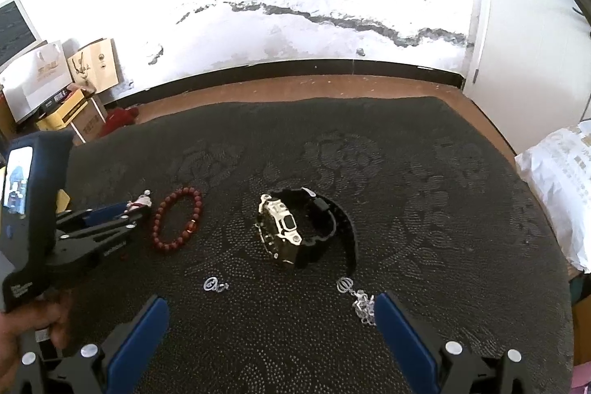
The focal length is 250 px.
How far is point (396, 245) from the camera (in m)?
0.20
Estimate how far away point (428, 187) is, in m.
0.22
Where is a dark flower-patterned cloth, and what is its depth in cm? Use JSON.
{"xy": [267, 385], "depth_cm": 15.0}
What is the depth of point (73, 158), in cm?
36.4
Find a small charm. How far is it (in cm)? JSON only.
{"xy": [210, 284], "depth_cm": 19.6}
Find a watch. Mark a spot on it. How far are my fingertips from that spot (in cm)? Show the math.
Where the fingertips would meet: at (274, 295), depth ≈ 12.9 cm
Watch: at (290, 245), depth ≈ 16.8 cm
Ahead = object depth - fingertip depth = 16.8 - 12.9 = 3.9 cm
Right of the fingertips ≈ 1.1 cm
Down from the fingertips ≈ -2.4 cm
Distance = √(ahead² + right² + down²) = √(3.9² + 1.1² + (-2.4)²) = 4.7 cm
